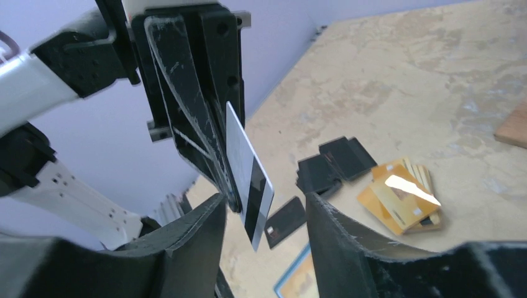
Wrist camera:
Q: Reading this photo left to right like a line of text, which comes first, the black card at (286, 220) or the orange-gold card at (407, 201)? Answer in JSON.
A: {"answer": "the black card"}
Q: If a cloth were dragged sideways across the view toward the left, which would be the final one it met, the black card at (286, 220) or the orange-gold card at (407, 201)? Answer in JSON.
A: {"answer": "the black card"}
